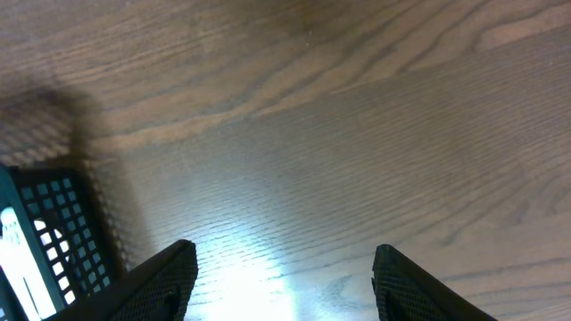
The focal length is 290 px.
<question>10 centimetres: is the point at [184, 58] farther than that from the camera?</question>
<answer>Yep.</answer>
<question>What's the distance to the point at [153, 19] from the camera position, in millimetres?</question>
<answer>266 millimetres or so.</answer>
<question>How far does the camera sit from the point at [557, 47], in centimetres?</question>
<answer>It's 27 centimetres away.</answer>
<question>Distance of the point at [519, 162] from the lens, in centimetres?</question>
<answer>Somewhere near 28 centimetres.</answer>
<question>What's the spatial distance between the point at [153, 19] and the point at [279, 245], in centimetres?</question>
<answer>I get 25 centimetres.</answer>
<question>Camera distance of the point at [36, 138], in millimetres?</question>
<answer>About 277 millimetres.</answer>
